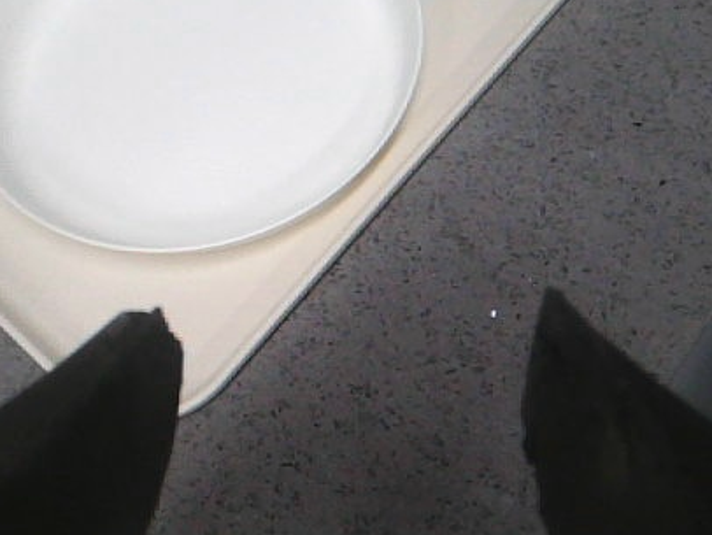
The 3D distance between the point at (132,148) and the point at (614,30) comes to 20.0 cm.
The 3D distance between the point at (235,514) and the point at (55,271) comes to 11.2 cm.
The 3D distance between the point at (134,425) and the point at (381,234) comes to 22.1 cm.
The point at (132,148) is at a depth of 33.7 cm.
